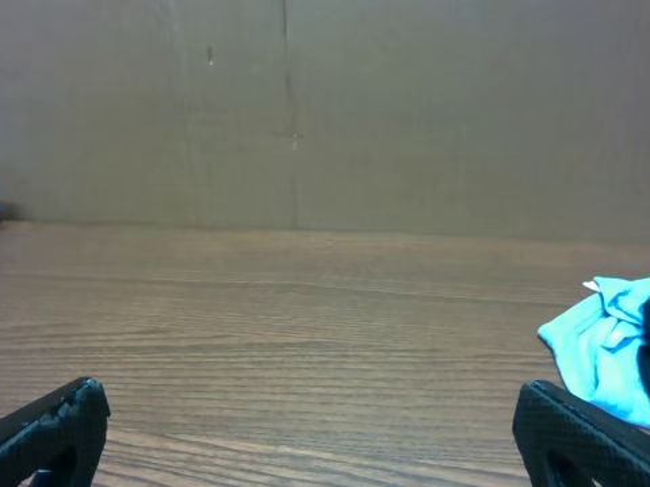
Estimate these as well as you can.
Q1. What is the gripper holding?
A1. Nothing

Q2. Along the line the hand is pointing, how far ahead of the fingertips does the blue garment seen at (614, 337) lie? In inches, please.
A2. 9.7

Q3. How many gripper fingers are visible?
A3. There are two gripper fingers visible.

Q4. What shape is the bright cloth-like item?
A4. Irregular and crumpled

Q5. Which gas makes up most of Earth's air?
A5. Nitrogen

